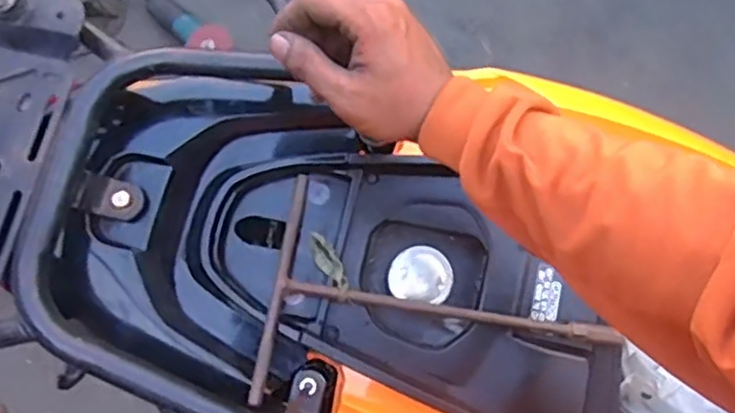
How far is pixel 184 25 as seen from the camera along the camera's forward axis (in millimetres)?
1479

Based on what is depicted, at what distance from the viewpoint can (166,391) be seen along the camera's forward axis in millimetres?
483

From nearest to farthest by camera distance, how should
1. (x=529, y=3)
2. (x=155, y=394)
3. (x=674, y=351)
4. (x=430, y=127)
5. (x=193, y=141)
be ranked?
(x=674, y=351), (x=430, y=127), (x=155, y=394), (x=193, y=141), (x=529, y=3)

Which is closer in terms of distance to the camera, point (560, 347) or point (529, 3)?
point (560, 347)

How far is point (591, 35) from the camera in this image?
1408 millimetres

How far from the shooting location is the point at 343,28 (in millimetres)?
392

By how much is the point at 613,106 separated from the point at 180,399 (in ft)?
1.41

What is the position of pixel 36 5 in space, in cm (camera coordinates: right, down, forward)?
(-21.8, -13.7, 50.2)

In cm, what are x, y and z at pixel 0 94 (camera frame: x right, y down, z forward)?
(-24.4, -7.7, 51.2)

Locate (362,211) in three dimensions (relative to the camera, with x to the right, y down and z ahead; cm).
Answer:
(-0.1, 0.4, 56.6)

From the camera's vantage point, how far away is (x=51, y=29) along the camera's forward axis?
0.50m

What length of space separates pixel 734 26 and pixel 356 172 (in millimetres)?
1233

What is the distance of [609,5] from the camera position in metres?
1.40

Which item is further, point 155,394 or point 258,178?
point 258,178

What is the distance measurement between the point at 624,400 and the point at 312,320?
370 millimetres

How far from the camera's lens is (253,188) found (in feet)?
1.83

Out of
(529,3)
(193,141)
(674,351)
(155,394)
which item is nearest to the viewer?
(674,351)

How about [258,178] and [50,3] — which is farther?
[258,178]

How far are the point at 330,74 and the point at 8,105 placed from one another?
249mm

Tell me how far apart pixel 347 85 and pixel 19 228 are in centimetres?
25.2

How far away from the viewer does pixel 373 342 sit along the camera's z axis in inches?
21.62

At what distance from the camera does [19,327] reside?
49.0cm

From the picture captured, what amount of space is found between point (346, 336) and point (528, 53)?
104.2 cm
